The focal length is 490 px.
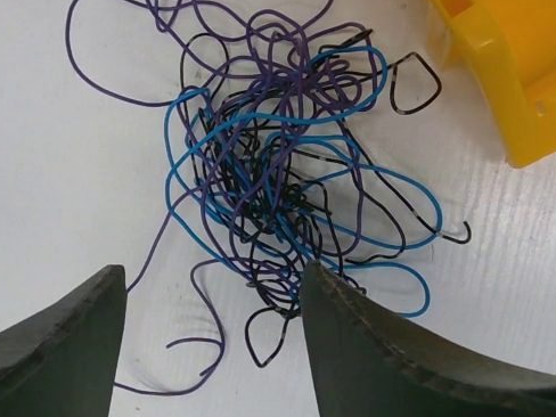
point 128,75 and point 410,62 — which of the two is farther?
point 128,75

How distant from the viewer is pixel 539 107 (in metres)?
0.18

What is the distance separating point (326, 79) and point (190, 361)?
0.17m

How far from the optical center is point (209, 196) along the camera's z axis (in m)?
0.24

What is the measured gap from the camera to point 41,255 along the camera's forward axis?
28.8 cm

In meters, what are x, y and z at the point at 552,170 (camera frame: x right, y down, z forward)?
(0.113, -0.016, 0.220)

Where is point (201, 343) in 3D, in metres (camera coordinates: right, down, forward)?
(-0.043, 0.074, 0.266)

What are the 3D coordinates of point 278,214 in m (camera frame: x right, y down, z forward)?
(-0.001, 0.003, 0.231)

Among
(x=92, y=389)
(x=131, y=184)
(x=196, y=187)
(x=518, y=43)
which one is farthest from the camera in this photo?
(x=131, y=184)

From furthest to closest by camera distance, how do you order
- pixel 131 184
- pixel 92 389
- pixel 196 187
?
1. pixel 131 184
2. pixel 196 187
3. pixel 92 389

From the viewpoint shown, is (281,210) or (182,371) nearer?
(281,210)

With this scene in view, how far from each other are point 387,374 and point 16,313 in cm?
29.0

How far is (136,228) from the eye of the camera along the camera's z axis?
270 mm

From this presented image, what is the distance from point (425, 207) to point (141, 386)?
0.606 ft

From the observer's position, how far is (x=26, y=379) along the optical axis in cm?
6.7

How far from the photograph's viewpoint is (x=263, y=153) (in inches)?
8.95

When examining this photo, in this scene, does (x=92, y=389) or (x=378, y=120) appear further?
(x=378, y=120)

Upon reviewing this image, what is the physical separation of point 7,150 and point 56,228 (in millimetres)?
59

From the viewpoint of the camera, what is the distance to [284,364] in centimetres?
25.5

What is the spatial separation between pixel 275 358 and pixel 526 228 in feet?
0.43

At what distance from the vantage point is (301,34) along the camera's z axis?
0.786 ft

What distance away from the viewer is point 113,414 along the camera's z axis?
285mm

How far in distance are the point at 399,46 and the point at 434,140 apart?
46 millimetres
